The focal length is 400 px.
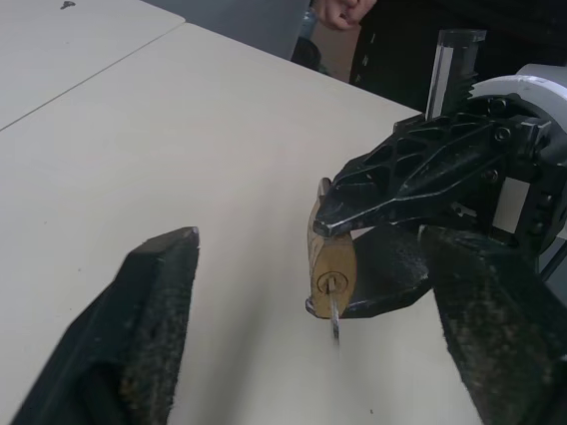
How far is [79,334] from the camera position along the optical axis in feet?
0.203

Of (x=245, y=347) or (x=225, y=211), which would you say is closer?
(x=245, y=347)

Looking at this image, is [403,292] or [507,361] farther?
[403,292]

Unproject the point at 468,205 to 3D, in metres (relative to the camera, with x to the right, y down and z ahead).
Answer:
(0.062, -0.002, 0.132)

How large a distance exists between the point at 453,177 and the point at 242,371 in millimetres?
158

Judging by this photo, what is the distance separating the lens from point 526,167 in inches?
4.58

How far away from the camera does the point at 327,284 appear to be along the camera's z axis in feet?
0.329

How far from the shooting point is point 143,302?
0.065 meters

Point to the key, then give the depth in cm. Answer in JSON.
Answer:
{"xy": [335, 318], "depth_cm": 10.6}

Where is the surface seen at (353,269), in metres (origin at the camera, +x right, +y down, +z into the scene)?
(0.017, 0.014, 0.099)

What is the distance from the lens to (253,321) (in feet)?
0.774

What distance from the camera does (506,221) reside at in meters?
0.126

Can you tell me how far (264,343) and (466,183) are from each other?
0.158m

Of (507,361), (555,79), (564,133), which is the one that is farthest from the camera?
(555,79)

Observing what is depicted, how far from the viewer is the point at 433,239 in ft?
0.315

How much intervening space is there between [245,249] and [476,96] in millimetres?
179

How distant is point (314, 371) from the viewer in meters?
0.226

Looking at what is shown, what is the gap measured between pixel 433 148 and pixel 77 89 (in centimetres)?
35.4
